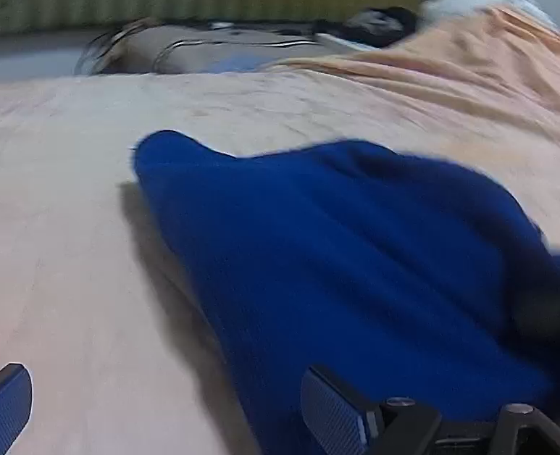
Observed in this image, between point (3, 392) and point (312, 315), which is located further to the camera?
point (312, 315)

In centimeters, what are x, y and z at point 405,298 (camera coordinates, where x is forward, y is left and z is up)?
(25.4, -6.0, -3.3)

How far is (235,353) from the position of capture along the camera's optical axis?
221 mm

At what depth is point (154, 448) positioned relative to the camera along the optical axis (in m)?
0.193

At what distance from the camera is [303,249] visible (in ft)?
0.846

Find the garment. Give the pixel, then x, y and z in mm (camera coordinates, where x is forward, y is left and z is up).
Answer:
[355,269], at (258, -36, -19)

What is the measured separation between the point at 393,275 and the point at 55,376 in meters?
0.166

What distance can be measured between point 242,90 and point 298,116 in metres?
0.120

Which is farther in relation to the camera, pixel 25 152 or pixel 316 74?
pixel 316 74

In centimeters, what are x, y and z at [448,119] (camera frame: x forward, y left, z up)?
(65.2, -21.5, 13.3)

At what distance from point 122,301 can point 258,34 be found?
1341 mm

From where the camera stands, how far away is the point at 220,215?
278 millimetres

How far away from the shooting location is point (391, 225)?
296 mm

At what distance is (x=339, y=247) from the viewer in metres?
0.271

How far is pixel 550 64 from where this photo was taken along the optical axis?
822 mm

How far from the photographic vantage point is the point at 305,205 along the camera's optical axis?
298mm

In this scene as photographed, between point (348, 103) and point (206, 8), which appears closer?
point (348, 103)

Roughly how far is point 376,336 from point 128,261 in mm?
153
